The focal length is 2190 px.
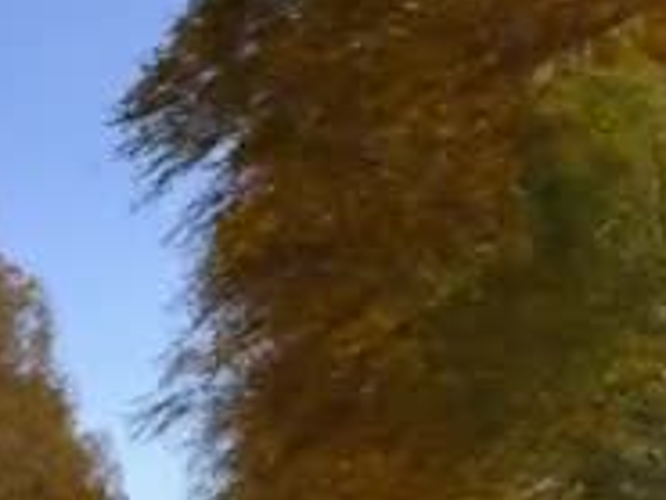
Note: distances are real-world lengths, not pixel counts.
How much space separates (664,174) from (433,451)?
3.21m

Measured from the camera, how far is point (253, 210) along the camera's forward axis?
22495mm

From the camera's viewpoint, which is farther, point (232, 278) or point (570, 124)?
point (232, 278)

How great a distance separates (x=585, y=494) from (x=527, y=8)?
4.70 metres

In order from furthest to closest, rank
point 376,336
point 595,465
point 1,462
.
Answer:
point 1,462 → point 376,336 → point 595,465

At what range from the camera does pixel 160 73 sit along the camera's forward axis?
22992 millimetres

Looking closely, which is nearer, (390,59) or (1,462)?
(390,59)

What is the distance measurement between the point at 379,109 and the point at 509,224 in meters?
1.72

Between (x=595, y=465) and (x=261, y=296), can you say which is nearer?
(x=595, y=465)

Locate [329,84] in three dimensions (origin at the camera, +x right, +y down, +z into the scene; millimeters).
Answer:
(-37, -1591, 21081)

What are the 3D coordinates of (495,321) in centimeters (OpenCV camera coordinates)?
(134, 60, 1830)

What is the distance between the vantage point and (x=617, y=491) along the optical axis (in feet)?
58.9

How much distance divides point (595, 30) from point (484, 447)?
427cm

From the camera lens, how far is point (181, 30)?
22.9 metres

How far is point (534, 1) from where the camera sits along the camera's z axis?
20.3 metres

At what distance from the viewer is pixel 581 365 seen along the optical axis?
1797cm

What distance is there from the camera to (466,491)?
63.7ft

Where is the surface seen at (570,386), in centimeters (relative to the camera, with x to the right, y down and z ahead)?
(193, 111, 1790)

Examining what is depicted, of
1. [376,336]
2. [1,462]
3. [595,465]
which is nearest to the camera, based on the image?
[595,465]

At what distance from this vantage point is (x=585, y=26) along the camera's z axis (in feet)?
66.5

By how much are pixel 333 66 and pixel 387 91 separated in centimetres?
67

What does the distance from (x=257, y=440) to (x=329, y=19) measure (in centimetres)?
466

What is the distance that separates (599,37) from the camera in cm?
2026
